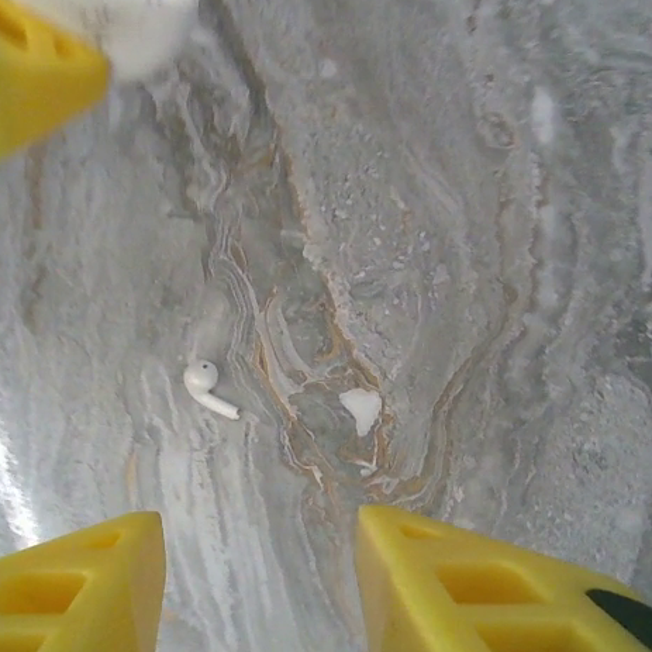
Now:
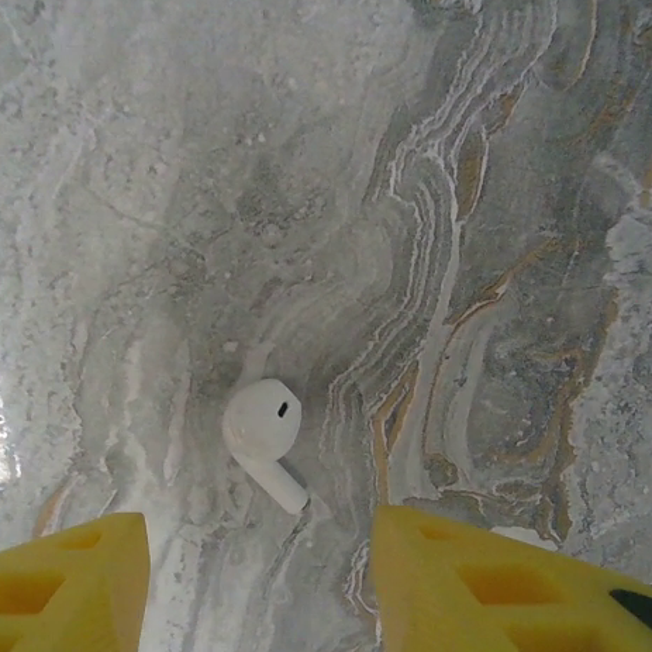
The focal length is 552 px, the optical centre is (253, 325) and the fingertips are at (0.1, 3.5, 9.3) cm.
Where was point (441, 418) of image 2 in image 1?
[282, 352]
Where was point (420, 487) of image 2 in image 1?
[292, 388]
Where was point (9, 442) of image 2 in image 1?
[103, 440]
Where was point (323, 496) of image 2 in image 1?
[250, 410]
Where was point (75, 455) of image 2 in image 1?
[133, 434]
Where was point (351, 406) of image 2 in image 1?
[240, 362]
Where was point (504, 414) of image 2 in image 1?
[308, 338]
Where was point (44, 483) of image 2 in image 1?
[123, 455]
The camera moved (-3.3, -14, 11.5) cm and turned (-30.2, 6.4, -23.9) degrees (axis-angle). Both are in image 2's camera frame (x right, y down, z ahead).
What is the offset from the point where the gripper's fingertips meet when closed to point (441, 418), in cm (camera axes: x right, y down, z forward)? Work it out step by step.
In image 1: (282, 352)
Lens distortion: small
With the camera's turn undone = (282, 352) rotated by (30.2, -6.4, 23.9) degrees = (272, 46)
Shift in y = 46 − 418 = -372 px
Pixels from centre = 46 − 325 = -279 px
Depth = (focal length × move down − pixels from centre × move ahead) ÷ shift = (552 × (-14) − (-279) × 11.5) ÷ (-372) = (-7728 − (-3208.5)) ÷ (-372) = -4519.5 ÷ (-372) = 12.1 cm
Right of the camera = (x − centre x) × depth ÷ focal length = (441 − 253) × 12.1 ÷ 552 = 4.1 cm
Down from the camera = (y − centre y) × depth ÷ focal length = (418 − 325) × 12.1 ÷ 552 = 2.0 cm
Offset = (right, down, depth) − fingertips = (4.1, 2.0, 12.1) − (0.1, 3.5, 9.3) = (4.0, -1.5, 2.8) cm
Between the fingers? no
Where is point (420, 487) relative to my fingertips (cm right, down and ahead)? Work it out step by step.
In image 1: (292, 388)
Lens distortion: small
With the camera's turn undone = (292, 388) rotated by (30.2, -6.4, 23.9) degrees = (265, 90)
Shift in y = 90 − 487 = -397 px
Pixels from centre = 90 − 325 = -235 px
Depth = (focal length × move down − pixels from centre × move ahead) ÷ shift = (552 × (-14) − (-235) × 11.5) ÷ (-397) = (-7728 − (-2702.5)) ÷ (-397) = -5025.5 ÷ (-397) = 12.7 cm
Right of the camera = (x − centre x) × depth ÷ focal length = (420 − 253) × 12.7 ÷ 552 = 3.8 cm
Down from the camera = (y − centre y) × depth ÷ focal length = (487 − 325) × 12.7 ÷ 552 = 3.7 cm
Offset = (right, down, depth) − fingertips = (3.8, 3.7, 12.7) − (0.1, 3.5, 9.3) = (3.7, 0.2, 3.4) cm
Between the fingers? no
